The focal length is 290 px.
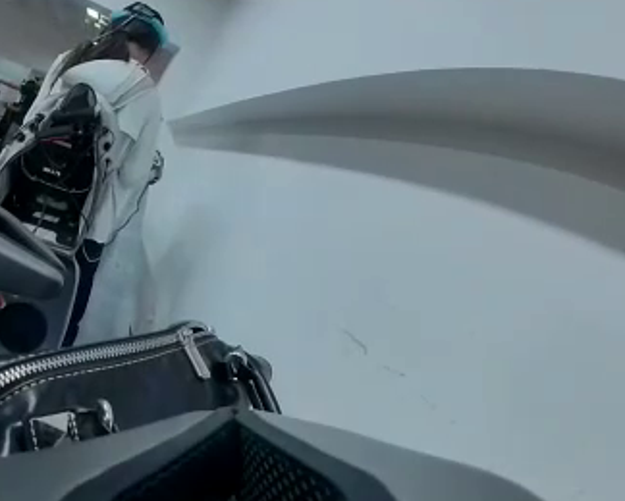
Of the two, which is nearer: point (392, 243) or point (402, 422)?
point (402, 422)

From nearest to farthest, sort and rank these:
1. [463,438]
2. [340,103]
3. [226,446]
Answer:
[226,446] → [463,438] → [340,103]

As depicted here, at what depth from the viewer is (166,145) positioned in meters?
1.93

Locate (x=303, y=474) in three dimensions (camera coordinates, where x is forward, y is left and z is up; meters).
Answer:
(0.067, -0.001, -0.060)

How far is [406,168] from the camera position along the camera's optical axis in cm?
60.7

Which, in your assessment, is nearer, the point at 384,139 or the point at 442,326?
the point at 442,326

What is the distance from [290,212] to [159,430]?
2.491ft

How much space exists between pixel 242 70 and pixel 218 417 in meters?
1.29

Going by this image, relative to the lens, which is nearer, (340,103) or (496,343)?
(496,343)

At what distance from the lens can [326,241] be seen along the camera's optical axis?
27.26 inches

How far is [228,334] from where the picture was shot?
32.53 inches

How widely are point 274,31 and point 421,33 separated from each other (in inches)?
28.95

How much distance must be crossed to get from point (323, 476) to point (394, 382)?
1.566 feet

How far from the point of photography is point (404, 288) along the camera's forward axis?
0.54 meters

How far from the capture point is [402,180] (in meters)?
0.61

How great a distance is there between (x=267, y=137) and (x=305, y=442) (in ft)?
3.48

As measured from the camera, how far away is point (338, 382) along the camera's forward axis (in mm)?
553

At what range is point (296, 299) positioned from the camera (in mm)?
699

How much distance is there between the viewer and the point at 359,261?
0.62m

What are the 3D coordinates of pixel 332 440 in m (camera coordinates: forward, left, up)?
(0.079, -0.008, -0.056)

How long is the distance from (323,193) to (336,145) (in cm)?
13.9

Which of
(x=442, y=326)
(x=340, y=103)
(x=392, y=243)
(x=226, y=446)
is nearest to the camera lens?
(x=226, y=446)

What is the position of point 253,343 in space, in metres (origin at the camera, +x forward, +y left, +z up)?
(0.746, 0.151, -0.252)
